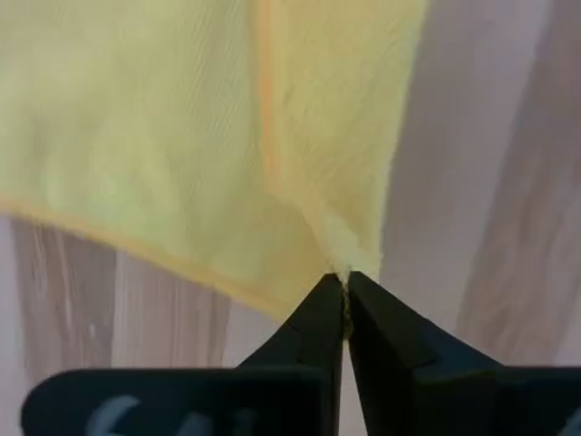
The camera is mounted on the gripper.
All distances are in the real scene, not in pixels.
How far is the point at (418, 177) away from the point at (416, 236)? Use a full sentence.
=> The actual distance between the point at (418, 177) and the point at (416, 236) is close to 2.2 cm.
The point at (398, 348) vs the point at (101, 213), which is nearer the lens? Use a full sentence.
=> Between the point at (398, 348) and the point at (101, 213), the lens is nearest to the point at (398, 348).
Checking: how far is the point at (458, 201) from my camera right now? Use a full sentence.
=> From the viewpoint of this photo, the point at (458, 201) is 13.6 cm away.
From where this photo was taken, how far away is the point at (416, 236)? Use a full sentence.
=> The estimated depth of the point at (416, 236) from the camera is 14.0 cm.
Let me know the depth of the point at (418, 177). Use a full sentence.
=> The range from the camera to the point at (418, 177) is 13.4 cm.
